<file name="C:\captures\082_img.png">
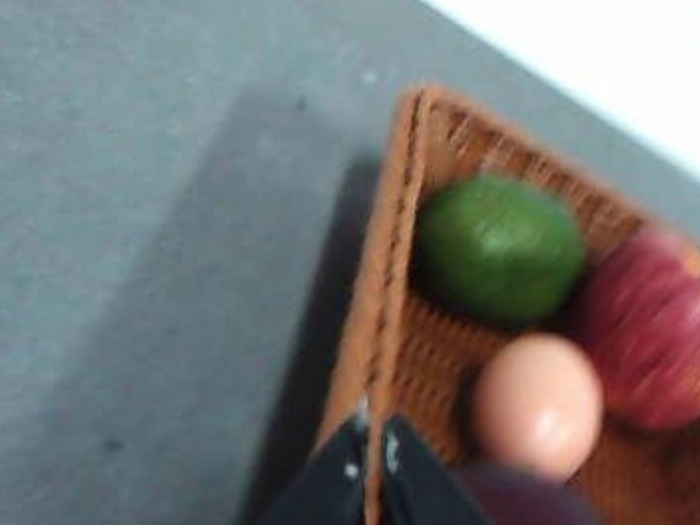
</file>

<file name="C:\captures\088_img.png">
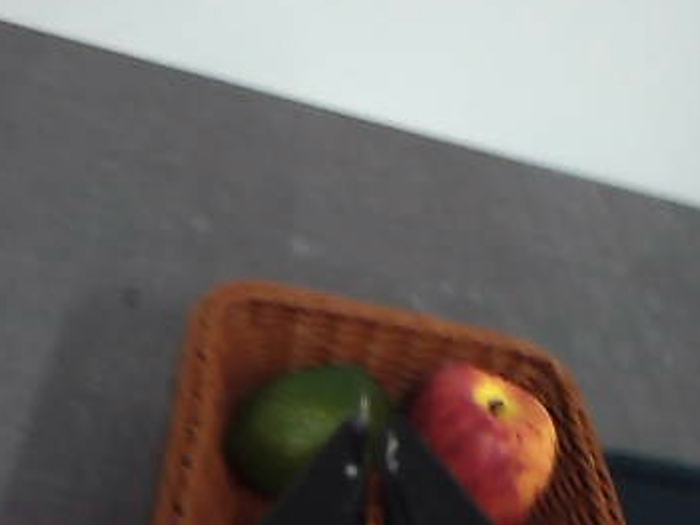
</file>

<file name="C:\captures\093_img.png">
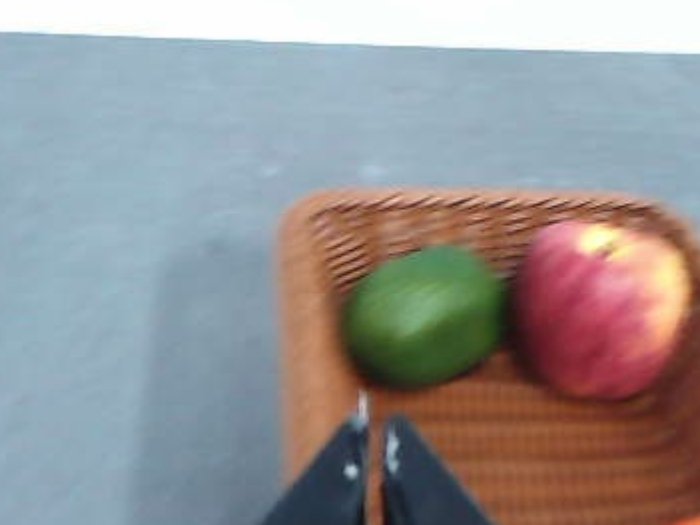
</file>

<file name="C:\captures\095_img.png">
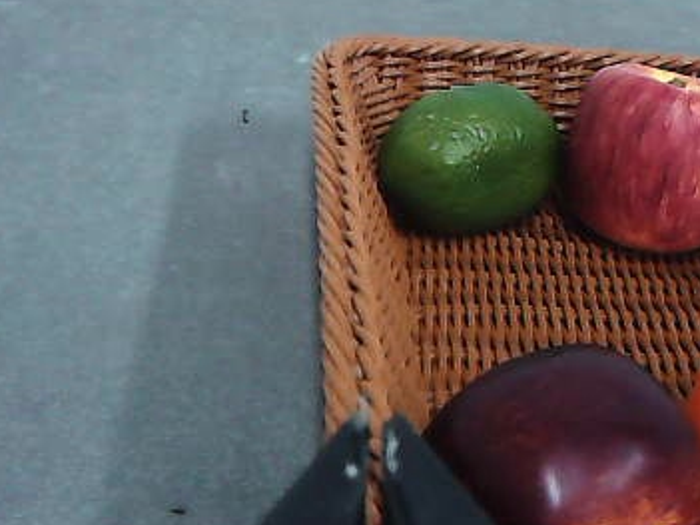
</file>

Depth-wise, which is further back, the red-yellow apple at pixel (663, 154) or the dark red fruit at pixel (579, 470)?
the red-yellow apple
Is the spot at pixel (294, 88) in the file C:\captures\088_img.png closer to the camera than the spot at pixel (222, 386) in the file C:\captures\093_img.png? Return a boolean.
false
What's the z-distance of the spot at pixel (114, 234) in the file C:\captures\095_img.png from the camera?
370 mm
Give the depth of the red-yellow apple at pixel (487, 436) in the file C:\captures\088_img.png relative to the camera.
388 mm
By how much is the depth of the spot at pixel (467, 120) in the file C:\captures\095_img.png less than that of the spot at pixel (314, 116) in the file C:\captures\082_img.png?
131 mm
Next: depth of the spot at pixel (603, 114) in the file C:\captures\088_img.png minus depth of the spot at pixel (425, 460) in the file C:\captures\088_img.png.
651 mm
